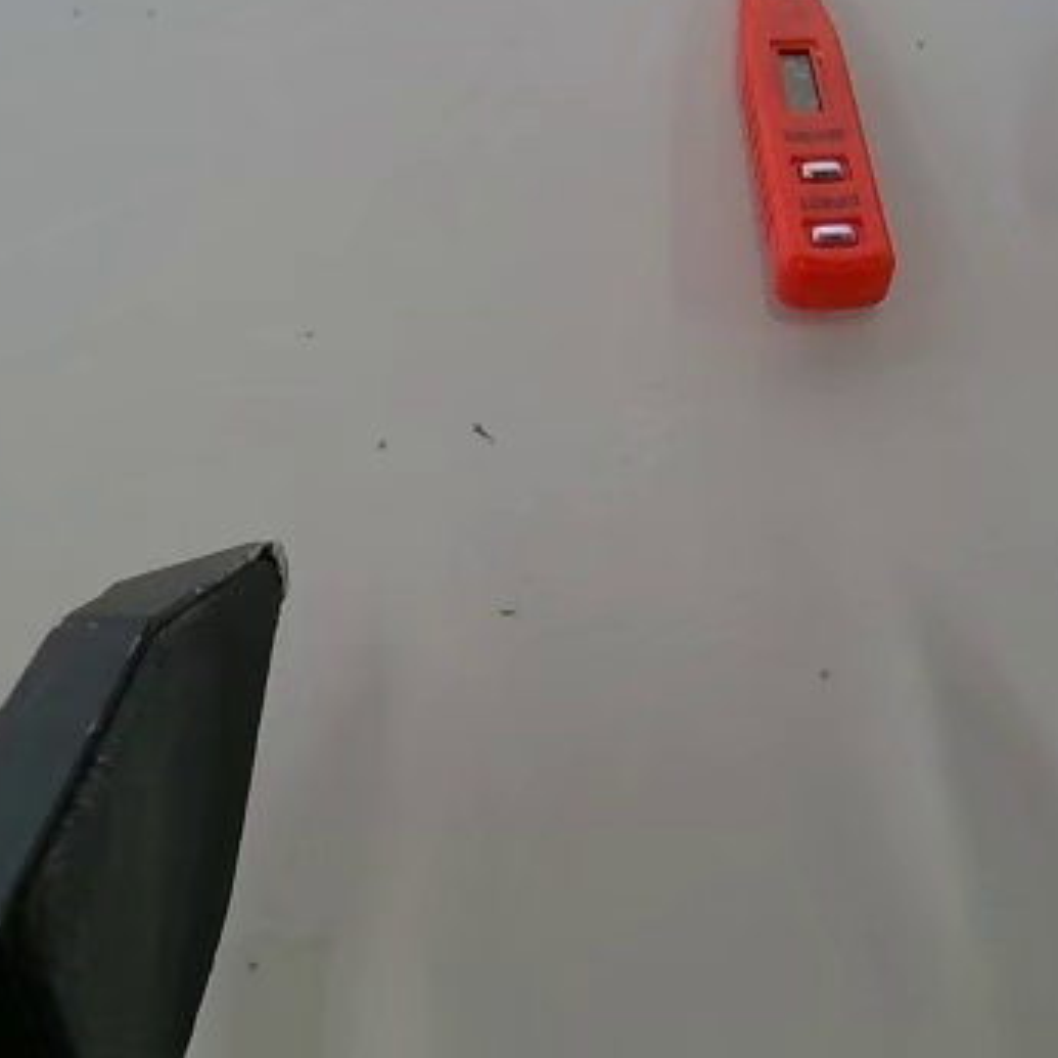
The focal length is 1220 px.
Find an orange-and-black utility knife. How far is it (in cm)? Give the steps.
Location: (829, 253)
Opposite edges: (742, 94), (847, 75)
Apparent span = √((847 - 742)² + (94 - 75)²) = 107 px
Real span ≈ 1.6 cm
Depth = focal length × real span / apparent span = 1220 × 1.6 / 107 = 18.2 cm
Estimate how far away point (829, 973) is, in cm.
13.5
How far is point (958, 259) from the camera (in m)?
0.18
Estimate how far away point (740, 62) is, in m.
0.20
